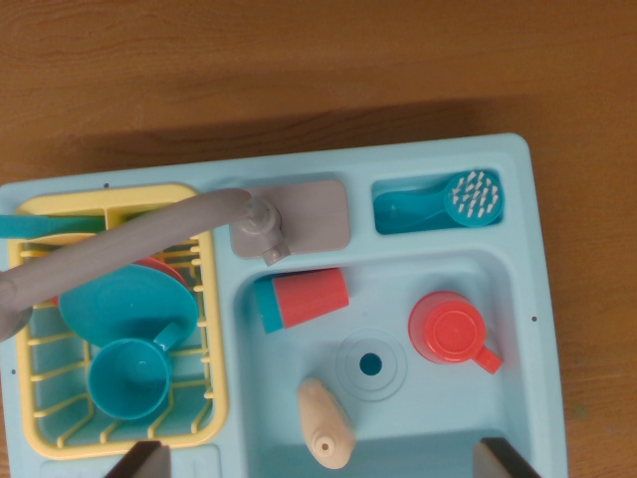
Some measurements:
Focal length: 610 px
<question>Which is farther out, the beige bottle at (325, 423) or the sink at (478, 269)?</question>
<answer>the sink</answer>
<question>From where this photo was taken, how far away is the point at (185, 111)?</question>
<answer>about 54.9 cm</answer>
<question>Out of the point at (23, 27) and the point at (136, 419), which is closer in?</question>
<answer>the point at (136, 419)</answer>
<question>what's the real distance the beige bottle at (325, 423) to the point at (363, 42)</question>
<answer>about 33.4 cm</answer>
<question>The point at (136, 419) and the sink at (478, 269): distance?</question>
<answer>about 28.7 cm</answer>
